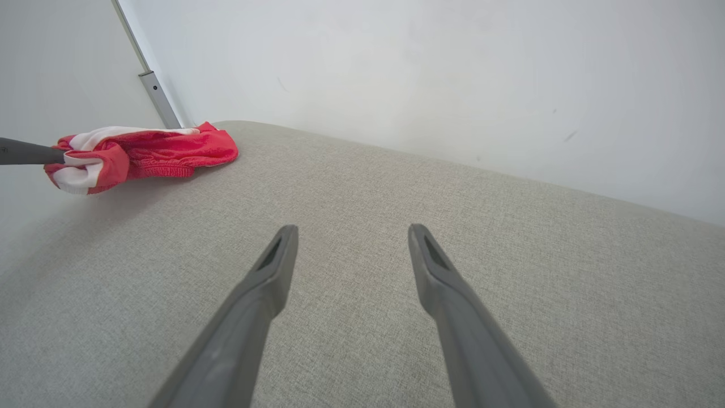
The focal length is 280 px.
Locate the garment with one point. (159, 149)
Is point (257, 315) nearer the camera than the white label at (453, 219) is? No white label in view, so I can't say.
